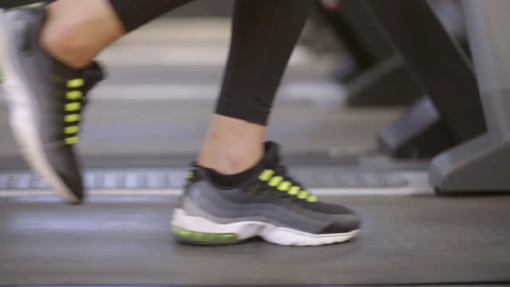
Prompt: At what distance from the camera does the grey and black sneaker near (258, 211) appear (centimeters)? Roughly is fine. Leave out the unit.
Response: 147

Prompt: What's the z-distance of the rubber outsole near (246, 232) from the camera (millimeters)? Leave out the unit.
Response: 1478

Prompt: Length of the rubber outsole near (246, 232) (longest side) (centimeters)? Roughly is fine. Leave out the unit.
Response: 27

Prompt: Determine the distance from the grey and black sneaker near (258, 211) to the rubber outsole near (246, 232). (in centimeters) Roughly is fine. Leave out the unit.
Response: 4

